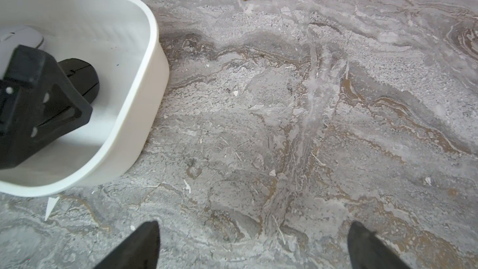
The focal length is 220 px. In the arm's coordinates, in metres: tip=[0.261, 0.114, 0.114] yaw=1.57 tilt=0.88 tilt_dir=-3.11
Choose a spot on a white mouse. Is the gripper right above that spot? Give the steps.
White mouse: at (8, 38)
Going straight down, the gripper lands at: (259, 222)
Offset right in the image ≈ -0.271 m
Offset up in the image ≈ 0.168 m
Image right, in the arm's axes = (cos(yaw), sin(yaw)) = (cos(1.57), sin(1.57)) = (0.001, 1.000)
Image up, in the arm's axes = (-sin(yaw), cos(yaw)) = (-1.000, 0.001)
Move = offset right * image right + offset up * image up = -0.271 * (0.001, 1.000) + 0.168 * (-1.000, 0.001) = (-0.168, -0.271) m
New position = tip + move = (0.261, 0.114) + (-0.168, -0.271) = (0.093, -0.157) m
Distance to move = sqrt((-0.168)^2 + (-0.271)^2) = 0.319 m
Lined up (within 0.02 m)? 0.319 >= 0.02, so no
